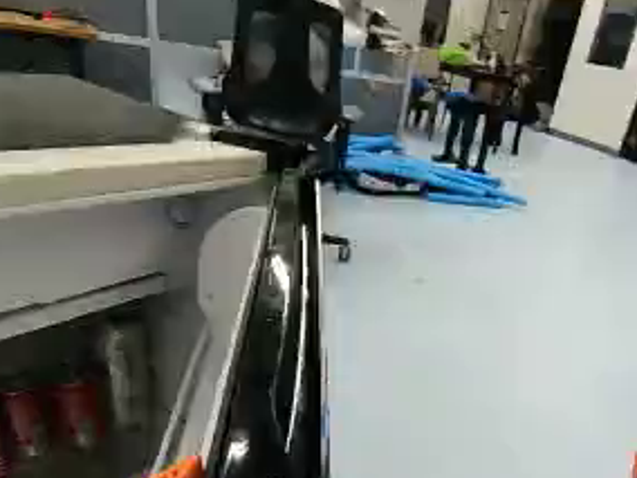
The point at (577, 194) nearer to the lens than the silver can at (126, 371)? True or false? false
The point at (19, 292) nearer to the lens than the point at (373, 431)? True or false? true
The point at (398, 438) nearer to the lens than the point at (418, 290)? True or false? true
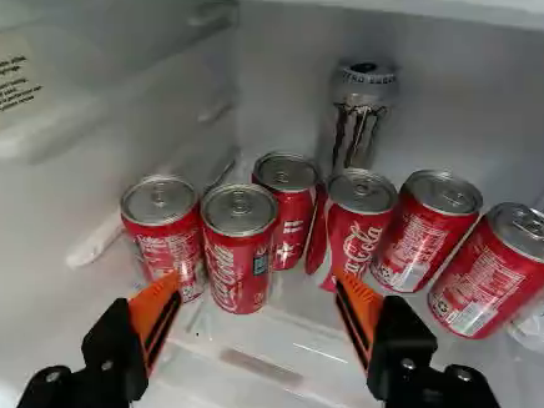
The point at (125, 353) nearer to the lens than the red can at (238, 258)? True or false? true
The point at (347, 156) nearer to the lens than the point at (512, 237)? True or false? false
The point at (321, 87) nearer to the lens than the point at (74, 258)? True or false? false
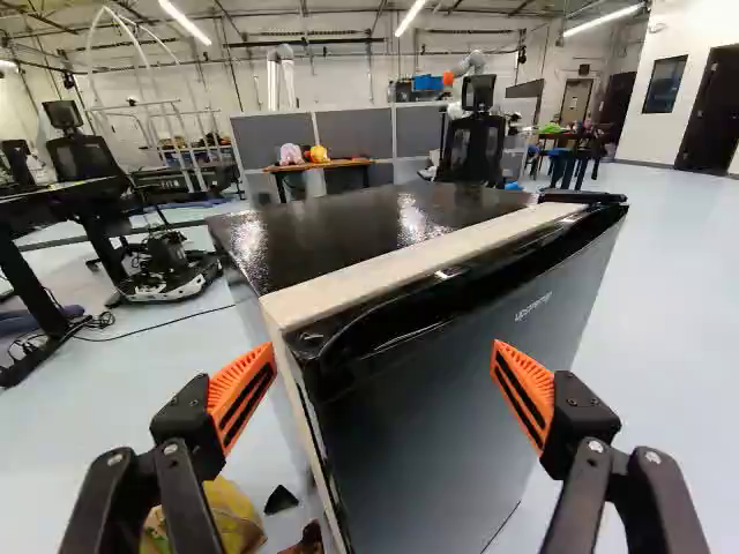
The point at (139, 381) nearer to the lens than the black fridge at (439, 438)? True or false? false
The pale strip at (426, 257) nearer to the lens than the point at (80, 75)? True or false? true
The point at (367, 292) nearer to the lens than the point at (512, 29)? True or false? true
